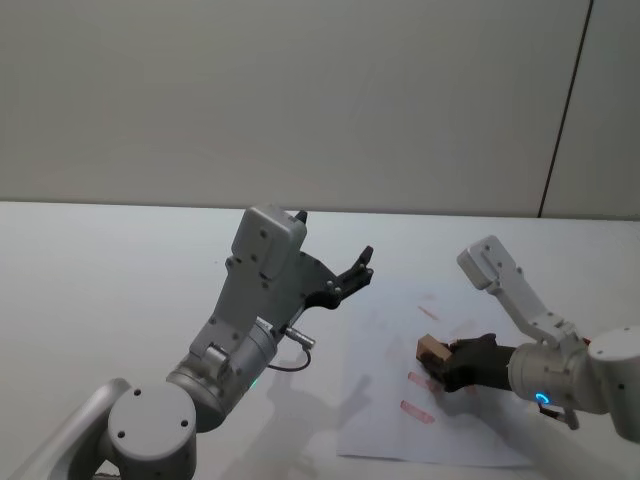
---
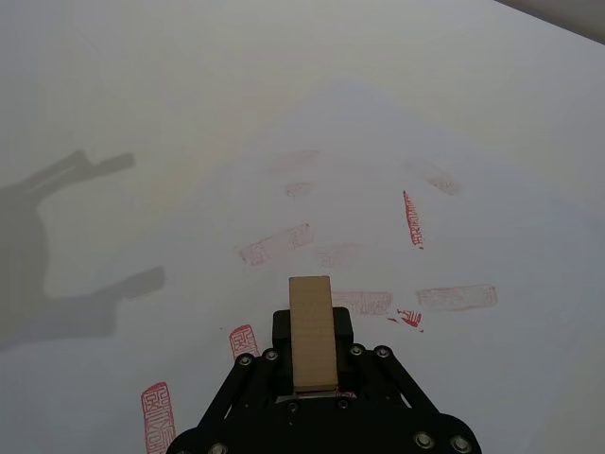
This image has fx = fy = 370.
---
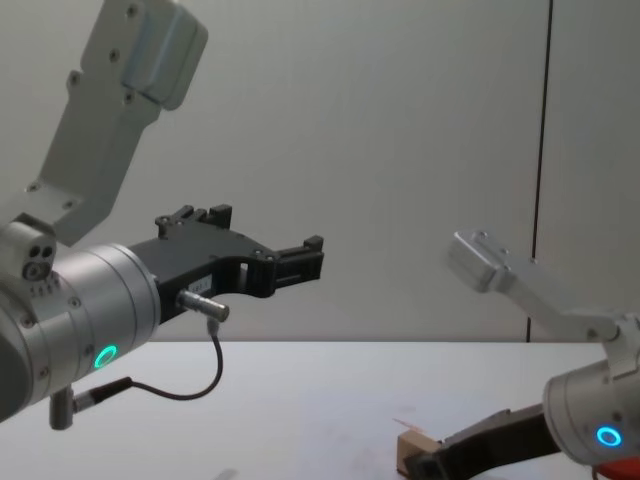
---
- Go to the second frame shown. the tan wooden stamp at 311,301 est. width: 0.02 meters.
